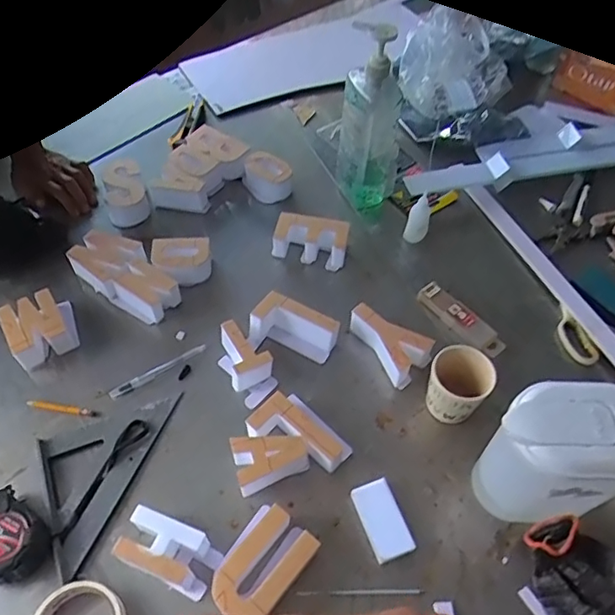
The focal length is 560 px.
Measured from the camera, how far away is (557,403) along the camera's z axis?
53.6 cm

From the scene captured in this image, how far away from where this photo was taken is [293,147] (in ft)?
3.65

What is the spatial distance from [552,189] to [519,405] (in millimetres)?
631

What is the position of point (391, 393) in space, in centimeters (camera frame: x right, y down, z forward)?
(11.4, 11.6, 75.4)

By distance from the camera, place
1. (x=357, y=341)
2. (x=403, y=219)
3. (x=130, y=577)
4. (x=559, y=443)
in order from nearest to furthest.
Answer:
(x=559, y=443) → (x=130, y=577) → (x=357, y=341) → (x=403, y=219)

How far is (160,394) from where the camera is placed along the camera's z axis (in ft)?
2.43

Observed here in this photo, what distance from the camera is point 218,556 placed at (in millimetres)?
622

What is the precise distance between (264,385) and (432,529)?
0.904 ft

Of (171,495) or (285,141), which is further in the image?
(285,141)

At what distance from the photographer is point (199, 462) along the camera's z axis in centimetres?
68.7

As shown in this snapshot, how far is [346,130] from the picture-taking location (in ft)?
3.04

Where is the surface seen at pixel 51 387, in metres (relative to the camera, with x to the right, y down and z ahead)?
(-0.351, 0.110, 0.762)

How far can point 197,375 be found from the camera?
2.500 feet

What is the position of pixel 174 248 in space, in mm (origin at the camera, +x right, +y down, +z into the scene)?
(-199, -89, 832)

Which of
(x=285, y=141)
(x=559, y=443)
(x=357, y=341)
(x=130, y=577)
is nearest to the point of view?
(x=559, y=443)

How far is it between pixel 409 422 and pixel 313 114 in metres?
0.71

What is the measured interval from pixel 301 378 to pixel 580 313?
16.90 inches

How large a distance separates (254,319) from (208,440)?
17.2 cm

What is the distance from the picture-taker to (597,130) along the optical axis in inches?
42.13

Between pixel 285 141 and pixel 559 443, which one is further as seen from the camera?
pixel 285 141

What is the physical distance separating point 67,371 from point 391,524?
483 mm

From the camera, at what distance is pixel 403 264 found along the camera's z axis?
89.4 cm

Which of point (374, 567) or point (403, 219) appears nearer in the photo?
point (374, 567)
